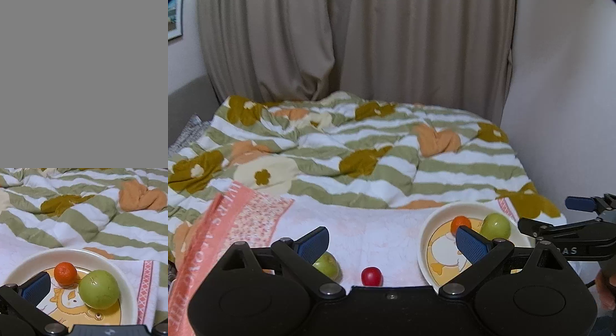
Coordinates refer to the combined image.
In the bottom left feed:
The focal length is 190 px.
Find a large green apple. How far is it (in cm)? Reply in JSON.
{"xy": [99, 288], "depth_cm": 23.6}
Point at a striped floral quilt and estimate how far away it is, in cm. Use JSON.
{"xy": [81, 215], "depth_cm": 65.4}
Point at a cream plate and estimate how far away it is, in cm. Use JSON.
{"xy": [31, 262], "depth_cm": 28.3}
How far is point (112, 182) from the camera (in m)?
0.911
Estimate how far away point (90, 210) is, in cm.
68.7
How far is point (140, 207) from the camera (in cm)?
78.0
